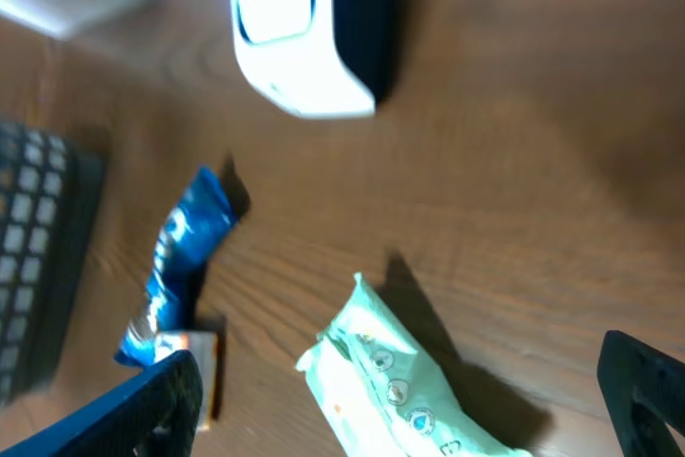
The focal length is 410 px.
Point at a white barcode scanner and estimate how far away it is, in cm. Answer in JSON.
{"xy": [313, 45], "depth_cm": 22.2}
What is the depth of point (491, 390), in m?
0.199
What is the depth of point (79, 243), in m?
0.517
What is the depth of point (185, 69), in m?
0.436
